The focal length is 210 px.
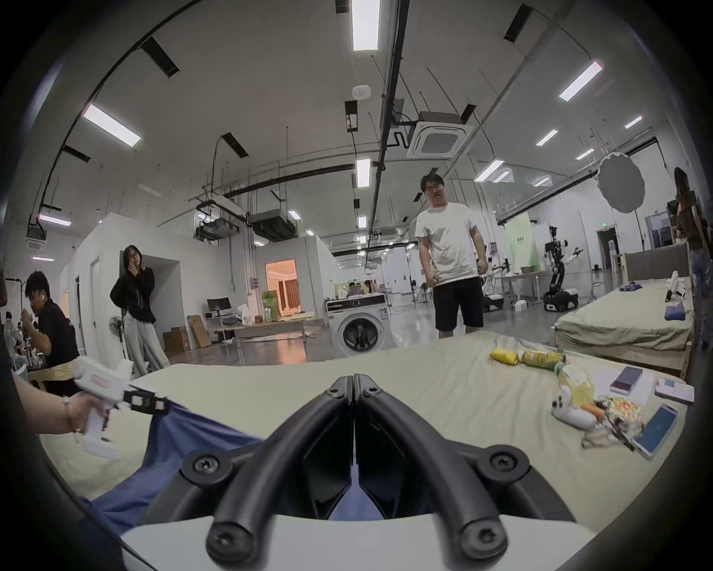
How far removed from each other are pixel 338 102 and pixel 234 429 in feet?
18.953

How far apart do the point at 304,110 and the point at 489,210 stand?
21.561ft

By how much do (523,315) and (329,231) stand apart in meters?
8.862

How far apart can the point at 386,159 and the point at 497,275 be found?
5208mm

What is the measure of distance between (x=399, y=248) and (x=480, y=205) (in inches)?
143.70

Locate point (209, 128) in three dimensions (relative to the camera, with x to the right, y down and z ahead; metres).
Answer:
(-3.631, -3.855, 3.359)

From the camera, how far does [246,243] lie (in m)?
6.426

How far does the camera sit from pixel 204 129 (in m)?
3.306

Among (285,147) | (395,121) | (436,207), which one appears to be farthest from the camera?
(285,147)

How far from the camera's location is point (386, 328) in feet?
6.759

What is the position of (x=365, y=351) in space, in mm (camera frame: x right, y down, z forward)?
(82, 662, 2082)

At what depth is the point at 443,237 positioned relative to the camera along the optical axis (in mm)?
1541

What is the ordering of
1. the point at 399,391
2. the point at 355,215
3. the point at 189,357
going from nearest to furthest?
1. the point at 399,391
2. the point at 189,357
3. the point at 355,215

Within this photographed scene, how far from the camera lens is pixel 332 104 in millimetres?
3780

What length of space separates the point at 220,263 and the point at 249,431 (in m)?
7.096

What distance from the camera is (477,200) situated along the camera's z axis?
626.9 cm

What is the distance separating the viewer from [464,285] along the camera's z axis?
1.518 meters

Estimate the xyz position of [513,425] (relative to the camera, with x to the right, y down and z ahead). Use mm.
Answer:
(325, 291, 296)

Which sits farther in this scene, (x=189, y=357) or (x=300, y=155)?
(x=300, y=155)

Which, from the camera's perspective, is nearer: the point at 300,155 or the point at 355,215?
the point at 300,155

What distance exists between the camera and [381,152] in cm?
384.5

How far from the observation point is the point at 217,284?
18.782ft

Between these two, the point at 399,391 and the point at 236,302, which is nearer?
the point at 399,391
